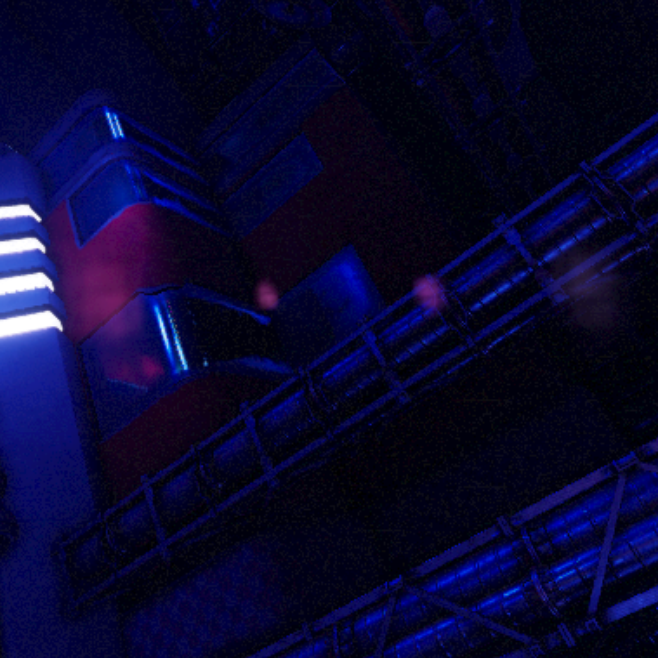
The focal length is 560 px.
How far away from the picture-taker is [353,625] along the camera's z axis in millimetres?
13100

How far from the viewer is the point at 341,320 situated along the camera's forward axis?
29.3m

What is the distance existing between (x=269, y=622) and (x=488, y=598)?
10160 millimetres

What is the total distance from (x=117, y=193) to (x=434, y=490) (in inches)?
844

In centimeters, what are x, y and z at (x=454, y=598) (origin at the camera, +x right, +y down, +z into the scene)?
(260, 554, 1185)

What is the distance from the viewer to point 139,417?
24.2m

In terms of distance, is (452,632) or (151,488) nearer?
(452,632)

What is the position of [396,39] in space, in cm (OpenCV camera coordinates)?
(237, -1014, 1874)

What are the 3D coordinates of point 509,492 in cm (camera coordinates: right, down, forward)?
(727, 649, 2265)

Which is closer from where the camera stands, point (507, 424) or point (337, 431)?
point (337, 431)

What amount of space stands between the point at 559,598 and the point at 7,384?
24076mm

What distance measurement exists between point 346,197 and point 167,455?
1629cm

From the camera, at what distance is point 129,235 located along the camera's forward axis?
27.1 meters

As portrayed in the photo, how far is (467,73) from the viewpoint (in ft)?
62.7

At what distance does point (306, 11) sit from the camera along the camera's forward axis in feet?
121

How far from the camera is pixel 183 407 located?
75.8 feet

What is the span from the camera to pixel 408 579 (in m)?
11.5

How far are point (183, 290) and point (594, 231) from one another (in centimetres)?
1823

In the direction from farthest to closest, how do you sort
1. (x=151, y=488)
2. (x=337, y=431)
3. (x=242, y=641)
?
(x=151, y=488) → (x=242, y=641) → (x=337, y=431)

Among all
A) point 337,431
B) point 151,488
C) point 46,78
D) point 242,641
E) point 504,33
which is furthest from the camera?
point 46,78

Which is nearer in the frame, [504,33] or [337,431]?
[337,431]

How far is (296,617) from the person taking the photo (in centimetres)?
1874

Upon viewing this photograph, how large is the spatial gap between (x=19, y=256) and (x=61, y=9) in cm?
3686
